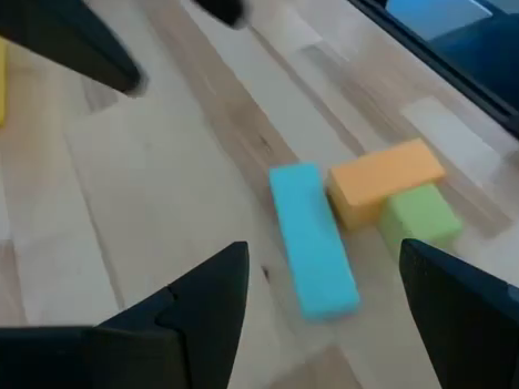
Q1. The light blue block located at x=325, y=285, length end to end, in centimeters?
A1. 9.0cm.

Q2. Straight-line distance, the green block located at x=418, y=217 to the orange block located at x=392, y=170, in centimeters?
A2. 3.2cm.

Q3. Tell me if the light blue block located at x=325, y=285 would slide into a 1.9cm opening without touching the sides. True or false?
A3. False.

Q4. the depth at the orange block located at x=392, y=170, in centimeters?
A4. 20.0cm.

